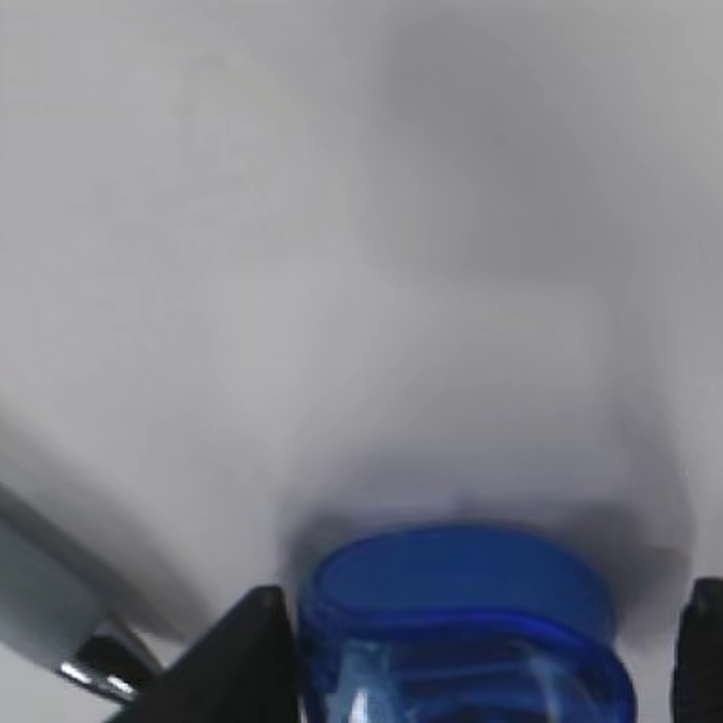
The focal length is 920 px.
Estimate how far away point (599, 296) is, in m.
0.104
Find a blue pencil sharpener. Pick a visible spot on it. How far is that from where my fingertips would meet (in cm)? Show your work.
Where the fingertips would meet: pixel (480, 609), depth ≈ 12.1 cm
Blue pencil sharpener: pixel (471, 701), depth ≈ 10.0 cm
Ahead = object depth - fingertip depth = 10.0 - 12.1 = -2.1 cm
Right of the fingertips ≈ -0.1 cm
Down from the fingertips ≈ 0.5 cm
Total distance = √(ahead² + right² + down²) = √((-2.1)² + (-0.1)² + 0.5²) = 2.2 cm
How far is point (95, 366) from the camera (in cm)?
10.6
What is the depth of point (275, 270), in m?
0.102
